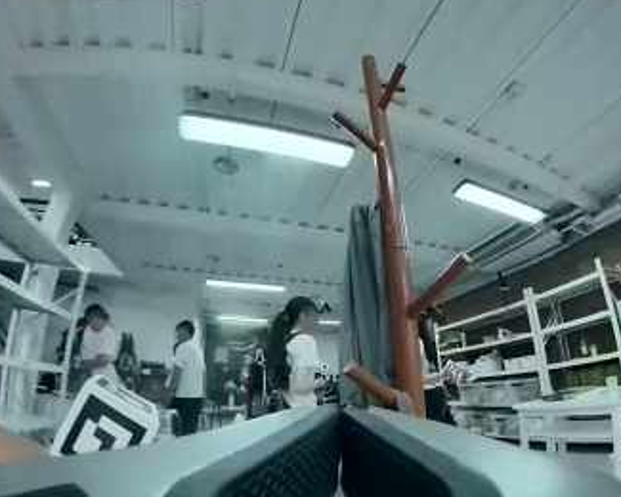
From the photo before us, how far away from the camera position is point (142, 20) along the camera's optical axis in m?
1.381

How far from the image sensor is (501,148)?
2.148 meters

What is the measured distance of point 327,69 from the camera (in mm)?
1713

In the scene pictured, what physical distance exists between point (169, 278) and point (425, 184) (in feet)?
13.001

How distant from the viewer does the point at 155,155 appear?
8.080ft

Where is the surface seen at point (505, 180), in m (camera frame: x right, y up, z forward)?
(1.981, 0.712, 2.531)

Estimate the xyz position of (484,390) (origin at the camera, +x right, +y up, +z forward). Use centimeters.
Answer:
(241.3, -203.2, 338.7)

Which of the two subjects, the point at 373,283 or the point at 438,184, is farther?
the point at 438,184

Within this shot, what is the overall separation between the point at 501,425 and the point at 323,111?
4.179 meters

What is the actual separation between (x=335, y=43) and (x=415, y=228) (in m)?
2.527

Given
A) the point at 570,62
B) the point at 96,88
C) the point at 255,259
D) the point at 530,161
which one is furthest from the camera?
the point at 255,259

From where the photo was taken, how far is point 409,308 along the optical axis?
1.005 feet

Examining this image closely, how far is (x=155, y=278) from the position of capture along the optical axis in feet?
14.476

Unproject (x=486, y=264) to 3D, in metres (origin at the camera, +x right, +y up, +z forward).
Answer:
(2.562, -0.237, 3.761)

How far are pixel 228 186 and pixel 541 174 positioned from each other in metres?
3.137

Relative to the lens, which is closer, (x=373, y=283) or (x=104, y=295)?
(x=373, y=283)

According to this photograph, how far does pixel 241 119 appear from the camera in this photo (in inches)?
68.41

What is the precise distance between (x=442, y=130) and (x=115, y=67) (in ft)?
7.542

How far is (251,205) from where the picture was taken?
317.3cm

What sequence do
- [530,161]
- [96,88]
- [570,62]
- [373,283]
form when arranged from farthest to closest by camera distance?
[530,161]
[96,88]
[570,62]
[373,283]

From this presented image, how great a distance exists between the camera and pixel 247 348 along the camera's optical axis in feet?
14.732

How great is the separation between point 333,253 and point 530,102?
2.925m

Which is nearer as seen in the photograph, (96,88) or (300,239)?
(96,88)
